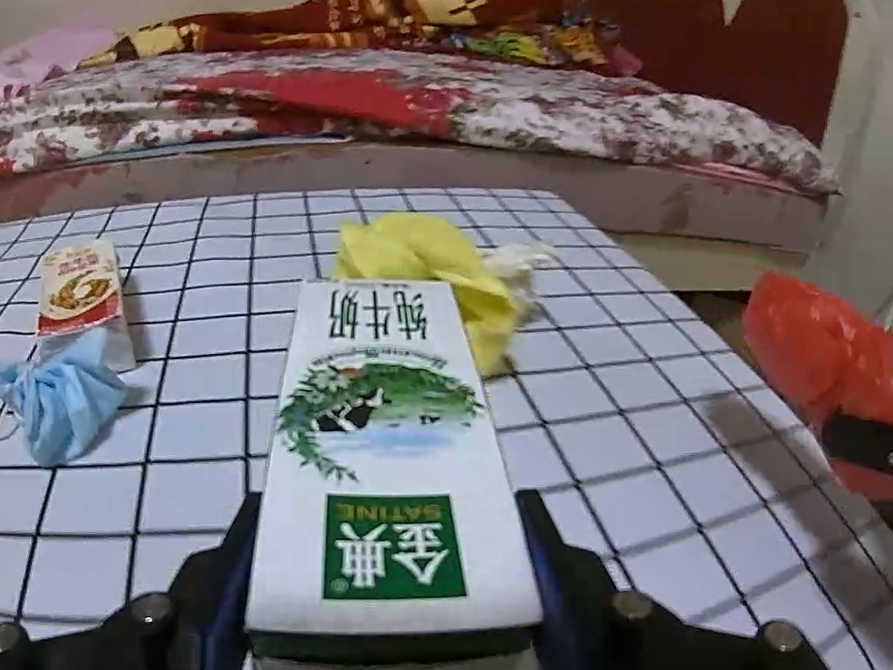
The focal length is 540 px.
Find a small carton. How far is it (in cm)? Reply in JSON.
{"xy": [393, 582], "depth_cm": 8.9}
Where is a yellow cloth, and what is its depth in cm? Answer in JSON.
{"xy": [407, 245], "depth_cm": 26.7}
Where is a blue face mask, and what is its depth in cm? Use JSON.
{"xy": [61, 399], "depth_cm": 20.7}
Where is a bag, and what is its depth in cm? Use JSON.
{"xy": [823, 356], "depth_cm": 15.4}
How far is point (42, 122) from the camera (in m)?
0.444
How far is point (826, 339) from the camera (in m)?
0.154
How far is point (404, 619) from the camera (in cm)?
8.2
